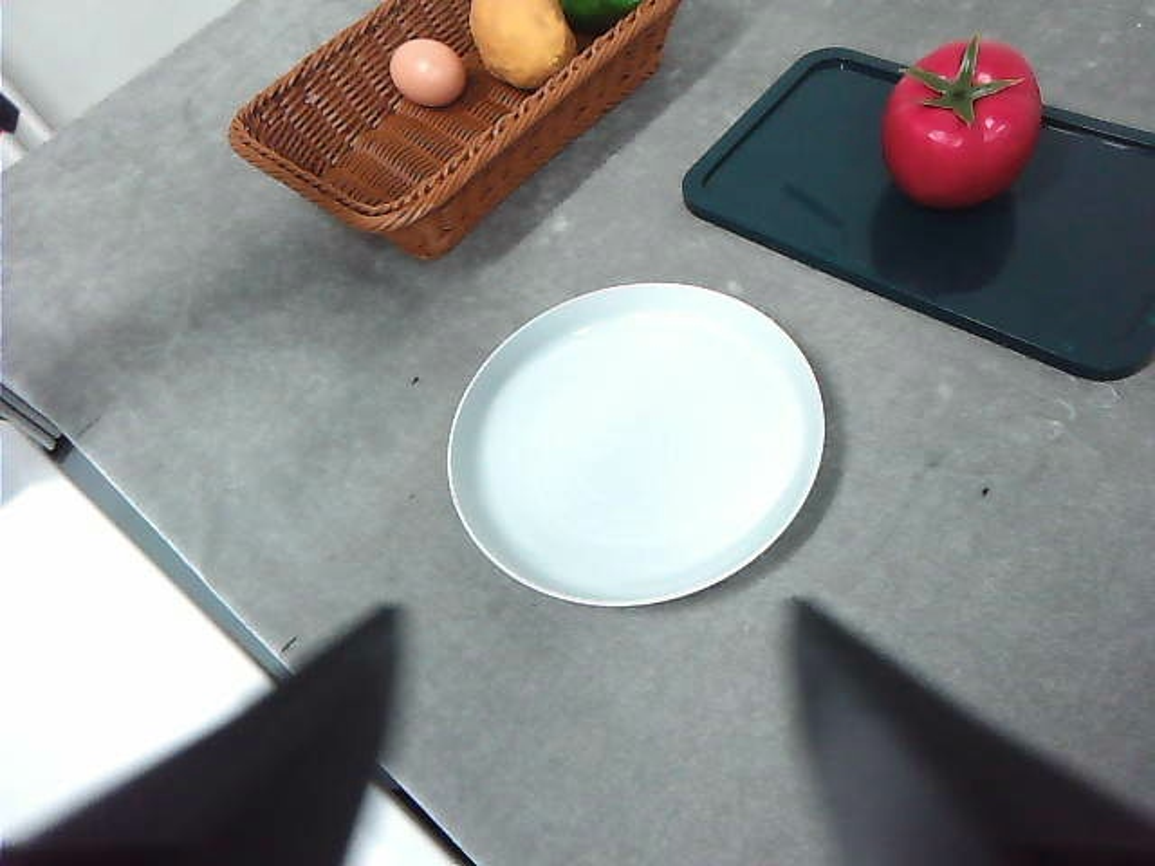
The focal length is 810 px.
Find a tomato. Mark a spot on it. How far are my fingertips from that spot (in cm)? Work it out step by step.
Where the fingertips would meet: at (598, 625), depth ≈ 12.3 cm
Tomato: at (964, 109), depth ≈ 39.3 cm
Ahead = object depth - fingertip depth = 39.3 - 12.3 = 27.0 cm
Right of the fingertips ≈ 17.8 cm
Down from the fingertips ≈ -18.4 cm
Total distance = sqrt(ahead^2 + right^2 + down^2) = sqrt(27.0^2 + 17.8^2 + (-18.4)^2) = 37.2 cm
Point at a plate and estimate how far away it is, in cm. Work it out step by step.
Pixel: (636, 441)
Opposite edges: (450, 444), (822, 444)
Size in pixels = 822 - 450 = 372 px
Physical size ≈ 18.3 cm
Distance from the camera = focal length * physical size / size in pixels = 810 * 18.3 / 372 = 39.8 cm
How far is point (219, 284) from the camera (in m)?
0.554
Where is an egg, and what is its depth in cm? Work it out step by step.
Pixel: (426, 71)
Opposite edges: (390, 72), (464, 72)
Size in pixels = 464 - 390 = 74 px
Physical size ≈ 5.1 cm
Distance from the camera = focal length * physical size / size in pixels = 810 * 5.1 / 74 = 55.8 cm
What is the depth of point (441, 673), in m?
0.369
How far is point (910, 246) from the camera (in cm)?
43.7
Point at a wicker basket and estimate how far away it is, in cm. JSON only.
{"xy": [374, 161], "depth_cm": 58.1}
